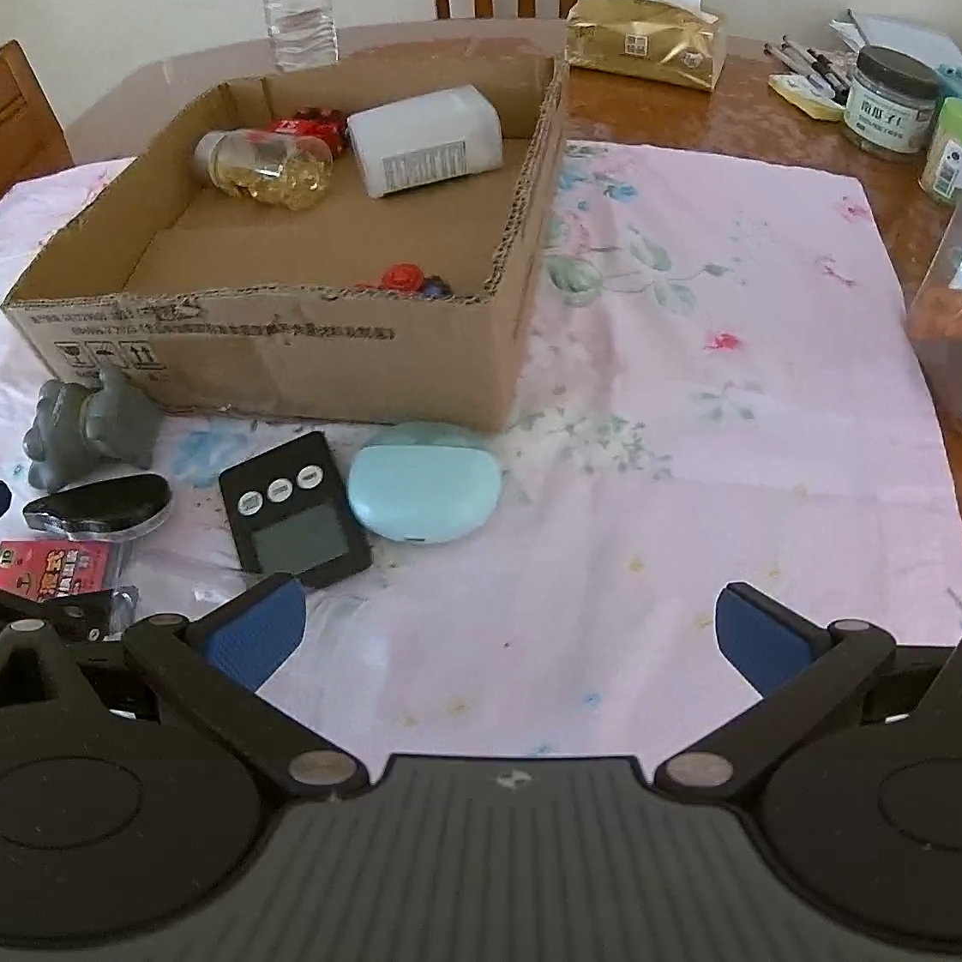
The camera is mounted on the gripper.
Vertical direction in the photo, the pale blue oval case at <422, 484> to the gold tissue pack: up.
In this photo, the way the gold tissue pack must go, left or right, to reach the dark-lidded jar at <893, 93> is right.
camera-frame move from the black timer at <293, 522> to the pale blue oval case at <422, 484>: 2 inches to the right, 1 inch up and 0 inches back
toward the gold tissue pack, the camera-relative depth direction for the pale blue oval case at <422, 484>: farther
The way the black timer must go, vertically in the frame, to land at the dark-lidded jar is up.
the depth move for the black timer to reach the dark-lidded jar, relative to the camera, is farther
